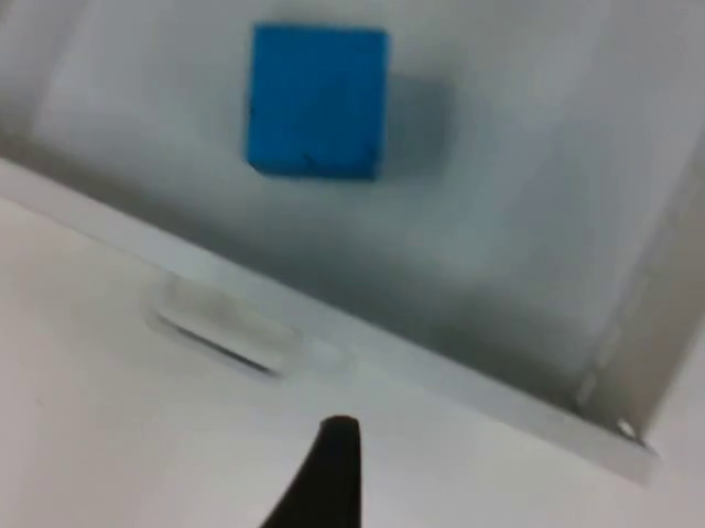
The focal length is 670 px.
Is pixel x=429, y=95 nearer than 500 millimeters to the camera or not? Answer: yes
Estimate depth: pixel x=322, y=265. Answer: roughly 296 millimeters
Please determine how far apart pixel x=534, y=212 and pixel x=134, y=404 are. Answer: roughly 194 millimeters
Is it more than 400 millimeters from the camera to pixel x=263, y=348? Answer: no
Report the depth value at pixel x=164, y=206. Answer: roughly 295 millimeters
